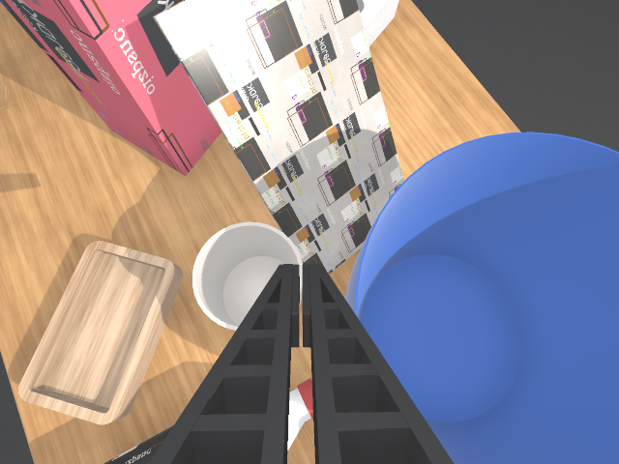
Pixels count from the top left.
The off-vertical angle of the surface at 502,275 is 21 degrees.
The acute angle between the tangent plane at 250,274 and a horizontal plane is 0 degrees.
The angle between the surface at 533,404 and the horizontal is 71 degrees.
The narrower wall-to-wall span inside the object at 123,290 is 7.3 cm.
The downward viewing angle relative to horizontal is 72 degrees.
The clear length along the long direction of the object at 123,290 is 13.1 cm.
